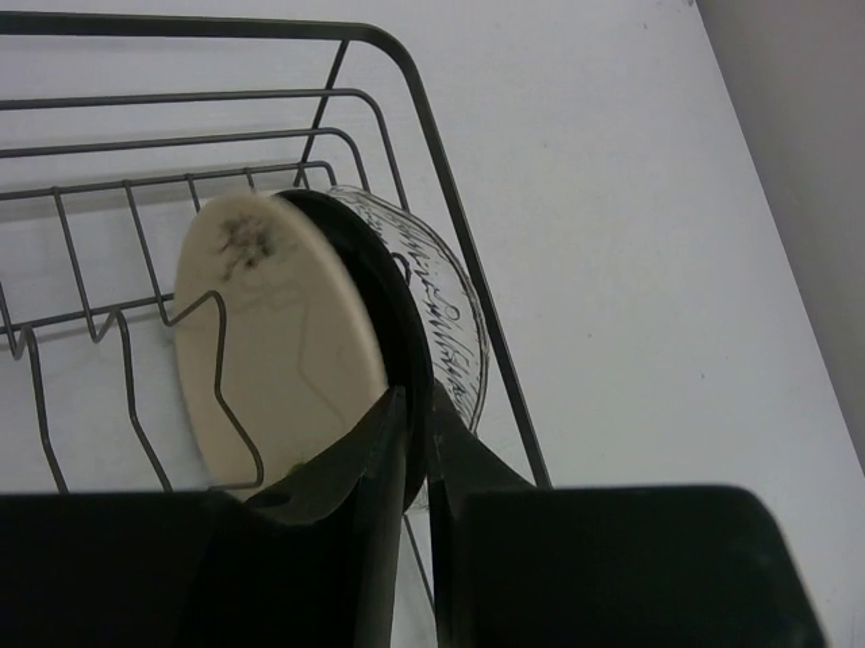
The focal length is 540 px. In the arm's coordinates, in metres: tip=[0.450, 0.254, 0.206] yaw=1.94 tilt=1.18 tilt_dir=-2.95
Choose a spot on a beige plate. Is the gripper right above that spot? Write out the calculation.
Beige plate: pixel (302, 365)
Going straight down, the gripper lands at: (303, 436)
Offset right in the picture ≈ -0.024 m
Offset up in the picture ≈ 0.017 m
Picture right, in the arm's axes = (cos(yaw), sin(yaw)) = (cos(1.94), sin(1.94)) = (-0.361, 0.933)
Picture up, in the arm's axes = (-sin(yaw), cos(yaw)) = (-0.933, -0.361)
Move = offset right × picture right + offset up × picture up = -0.024 × (-0.361, 0.933) + 0.017 × (-0.933, -0.361) = (-0.007, -0.029) m
New position = tip + move = (0.450, 0.254) + (-0.007, -0.029) = (0.443, 0.225) m
Length of the move = √((-0.007)² + (-0.029)²) = 0.030 m
Lined up (within 0.02 m)? 0.030 ≥ 0.02, so no
